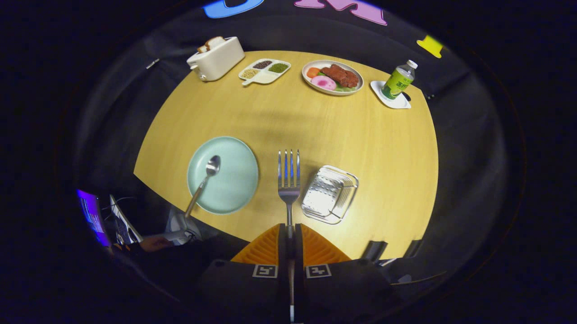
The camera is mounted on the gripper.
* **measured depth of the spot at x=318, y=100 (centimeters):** 37.5
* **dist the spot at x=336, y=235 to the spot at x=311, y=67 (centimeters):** 58.0
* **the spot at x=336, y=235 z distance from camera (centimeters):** 29.5
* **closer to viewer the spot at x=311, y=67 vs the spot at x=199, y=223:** spot at x=311, y=67
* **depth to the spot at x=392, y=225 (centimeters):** 28.6
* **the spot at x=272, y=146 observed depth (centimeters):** 34.9
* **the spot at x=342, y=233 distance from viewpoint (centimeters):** 29.5
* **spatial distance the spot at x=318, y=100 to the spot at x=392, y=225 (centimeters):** 44.1
